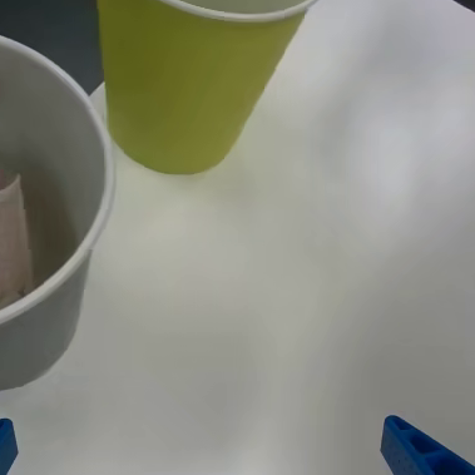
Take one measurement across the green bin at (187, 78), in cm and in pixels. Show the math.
Physical size: about 17.8 cm
Edge pixels: (99, 31), (296, 31)
Size in the image = 296 - 99 = 197 px
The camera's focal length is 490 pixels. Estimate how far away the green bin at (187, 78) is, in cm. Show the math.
Depth = focal length * physical size / size in the image = 490 * 17.8 / 197 = 44.3 cm
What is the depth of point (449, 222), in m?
0.637
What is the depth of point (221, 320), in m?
0.514
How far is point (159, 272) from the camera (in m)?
0.521
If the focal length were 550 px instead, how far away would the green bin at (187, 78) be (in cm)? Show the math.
Depth = focal length * physical size / size in the image = 550 * 17.8 / 197 = 49.7 cm
